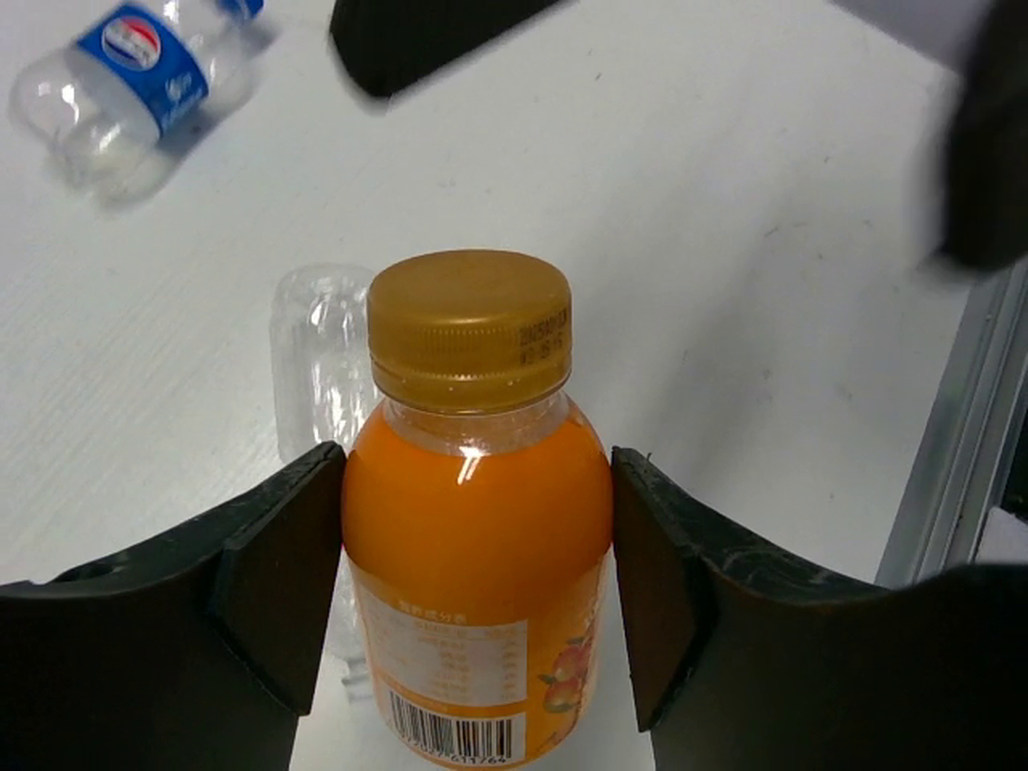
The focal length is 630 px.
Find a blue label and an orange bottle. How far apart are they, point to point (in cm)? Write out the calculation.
Blue label: pixel (130, 40), depth ≈ 32.4 cm
Orange bottle: pixel (476, 489), depth ≈ 11.7 cm
Gap in the image plane ≈ 27.5 cm
Depth gap = 32.4 - 11.7 = 20.7 cm
Straight-line distance = √(gap in the image plane² + depth gap²) = √(27.5² + 20.7²) = 34.4 cm
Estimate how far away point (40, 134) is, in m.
0.324
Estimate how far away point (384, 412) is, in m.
0.127
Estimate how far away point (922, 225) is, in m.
0.443
